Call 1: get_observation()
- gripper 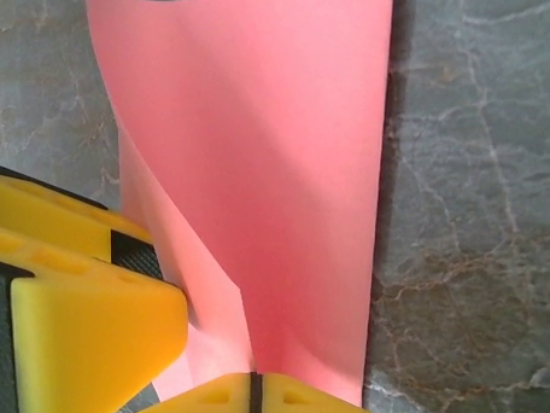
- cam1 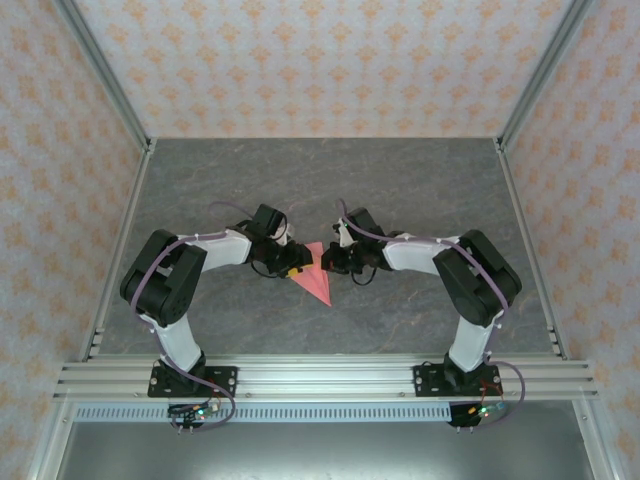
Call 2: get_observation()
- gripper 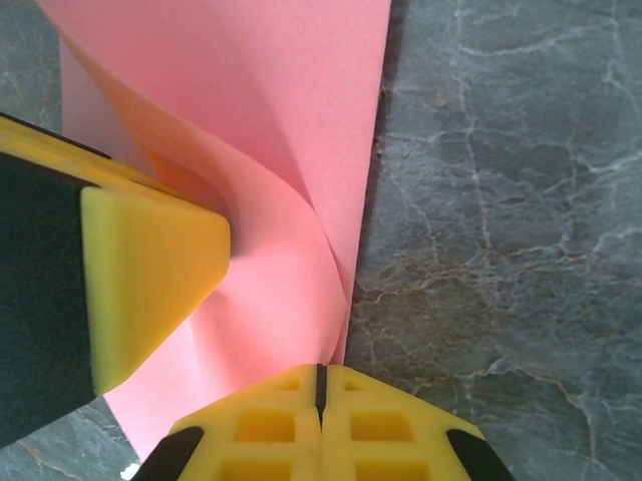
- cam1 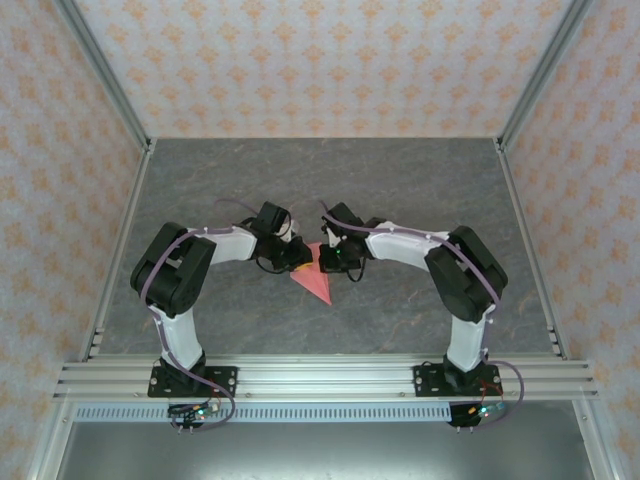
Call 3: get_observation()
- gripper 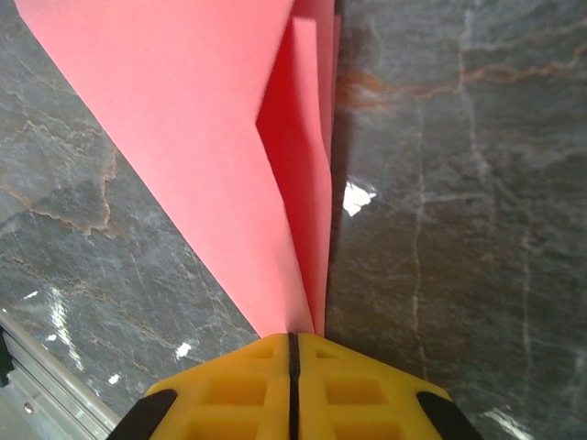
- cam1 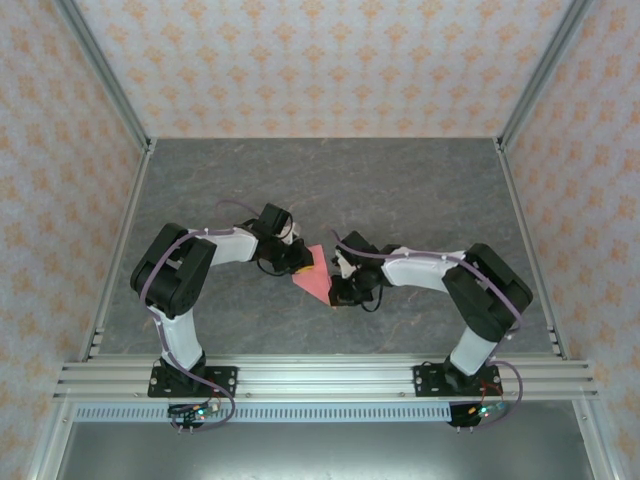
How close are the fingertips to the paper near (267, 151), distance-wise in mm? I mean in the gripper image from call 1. ~52 mm
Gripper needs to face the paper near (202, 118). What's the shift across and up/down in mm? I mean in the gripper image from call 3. left: 21 mm, up: 58 mm
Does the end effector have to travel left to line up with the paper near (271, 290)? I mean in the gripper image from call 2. yes
